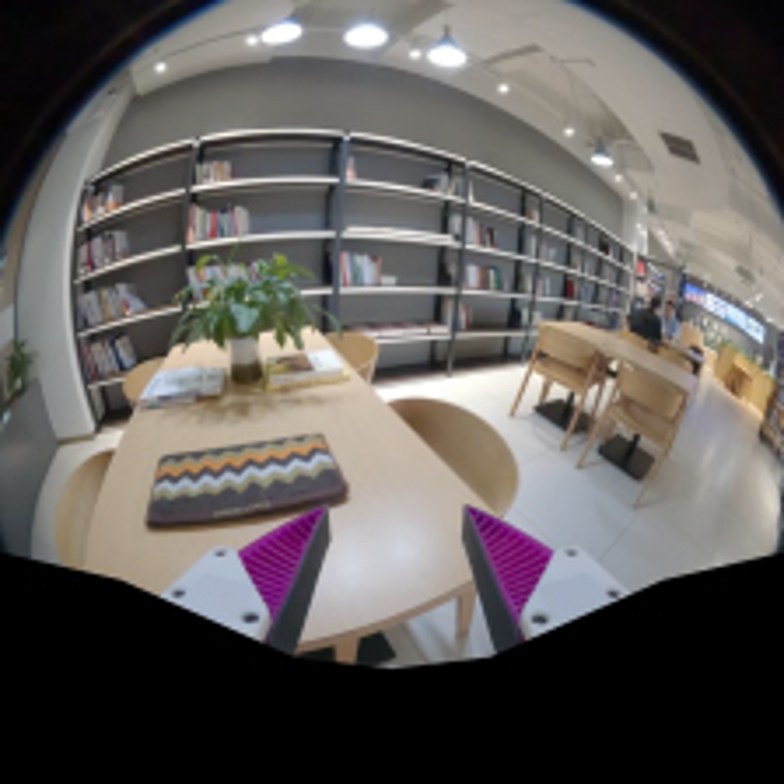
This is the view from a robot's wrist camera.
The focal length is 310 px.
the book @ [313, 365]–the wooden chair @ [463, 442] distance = 454 mm
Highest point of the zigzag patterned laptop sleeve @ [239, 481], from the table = 20 mm
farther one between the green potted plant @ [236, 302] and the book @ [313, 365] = the book
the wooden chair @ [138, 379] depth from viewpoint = 885 mm
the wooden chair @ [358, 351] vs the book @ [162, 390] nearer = the book
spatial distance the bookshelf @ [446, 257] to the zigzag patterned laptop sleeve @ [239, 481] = 2628 mm
